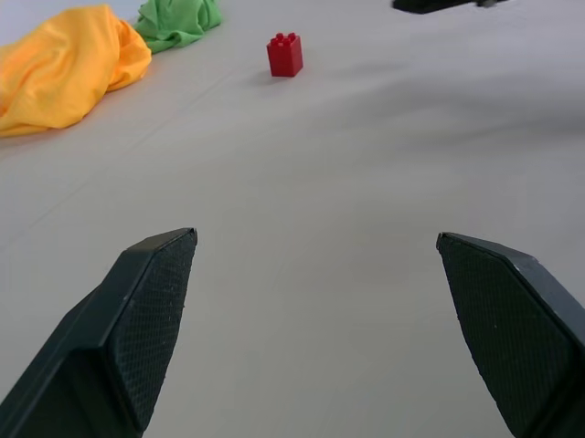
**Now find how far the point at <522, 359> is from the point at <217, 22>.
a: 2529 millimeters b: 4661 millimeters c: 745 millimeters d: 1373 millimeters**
c

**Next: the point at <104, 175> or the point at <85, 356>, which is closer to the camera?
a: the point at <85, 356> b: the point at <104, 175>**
a

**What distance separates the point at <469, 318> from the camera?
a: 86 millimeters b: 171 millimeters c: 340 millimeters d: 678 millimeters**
a

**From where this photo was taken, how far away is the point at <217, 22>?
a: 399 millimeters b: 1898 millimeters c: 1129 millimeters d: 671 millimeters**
d

